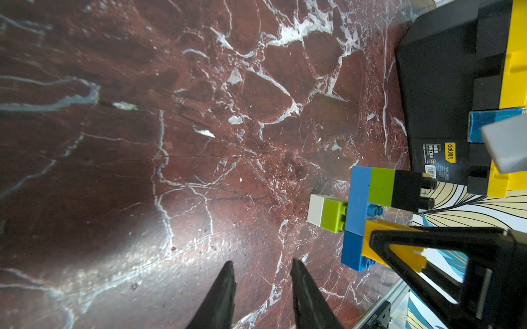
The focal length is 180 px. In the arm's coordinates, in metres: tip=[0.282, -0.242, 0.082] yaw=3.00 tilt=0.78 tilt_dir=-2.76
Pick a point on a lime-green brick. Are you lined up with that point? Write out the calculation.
Lime-green brick: pixel (383, 176)
Where the gripper would land if lowered straight down: (207, 224)
Gap right in the picture ≈ 0.139 m
Gap up in the picture ≈ 0.030 m
Picture right, in the arm's axes = (cos(yaw), sin(yaw)) = (cos(3.00), sin(3.00)) = (-0.990, 0.141)
Picture up, in the arm's axes = (-sin(yaw), cos(yaw)) = (-0.141, -0.990)
Move = gap right · picture right + gap up · picture up = 0.139 · (-0.990, 0.141) + 0.030 · (-0.141, -0.990) = (-0.142, -0.010) m
Target = tip + move = (0.282, -0.242) + (-0.142, -0.010) = (0.140, -0.252) m
Length of the move = √((-0.142)² + (-0.010)²) = 0.142 m
Lined up (within 0.02 m)? 0.142 ≥ 0.02, so no
